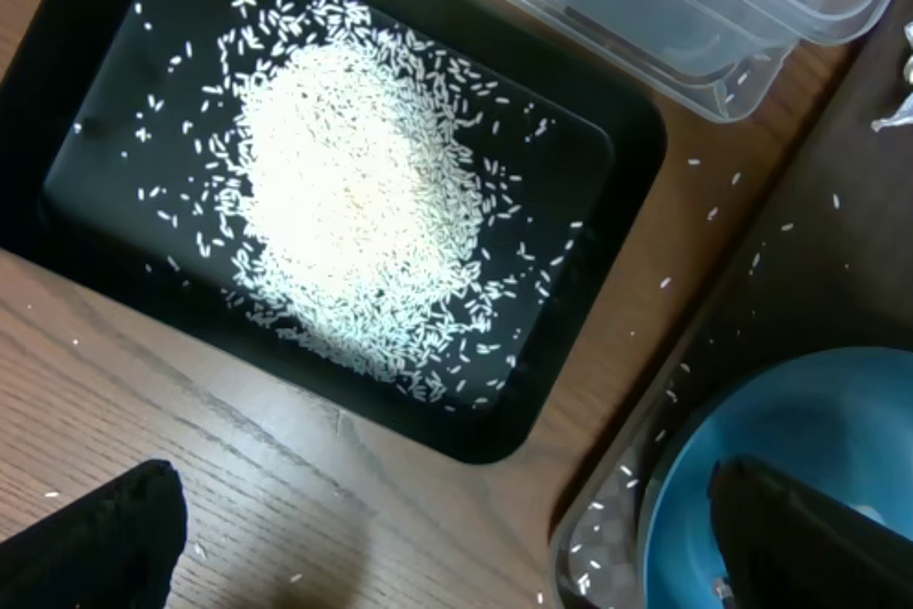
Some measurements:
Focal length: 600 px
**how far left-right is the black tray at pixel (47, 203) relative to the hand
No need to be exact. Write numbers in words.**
nineteen centimetres to the left

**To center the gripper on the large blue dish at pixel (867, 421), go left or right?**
right

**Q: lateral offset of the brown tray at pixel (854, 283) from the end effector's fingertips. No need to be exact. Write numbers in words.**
twenty-two centimetres to the right

